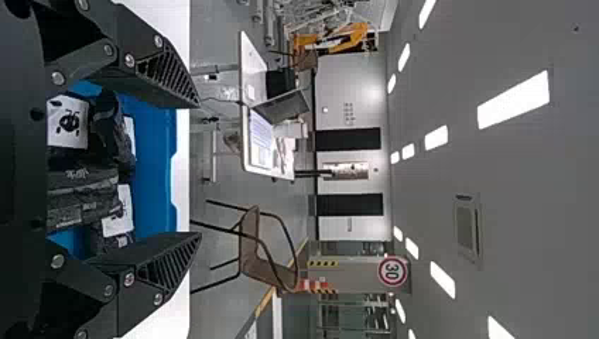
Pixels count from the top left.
1. Distance, the surface at x=553, y=72 to the surface at x=421, y=180? Give it in feet.
13.7 feet
2. Distance, the surface at x=211, y=260 to the surface at x=68, y=212? Give it in feet.
7.6 feet
3. Distance, the surface at x=335, y=250 to the surface at x=451, y=194? Give it in feet.
19.8 feet
4. Depth estimate for the surface at x=421, y=180, please. Give it in feet.
21.0 feet
5. How far is the surface at x=335, y=250 from me, looking through this camera? Give it in feet.
33.2 feet
6. what is distance of the surface at x=211, y=260 to the camera
Give it in feet.
8.2 feet
7. Distance from camera to the surface at x=408, y=291 minus distance to the surface at x=68, y=212: what is it? Give it in feet.
24.7 feet
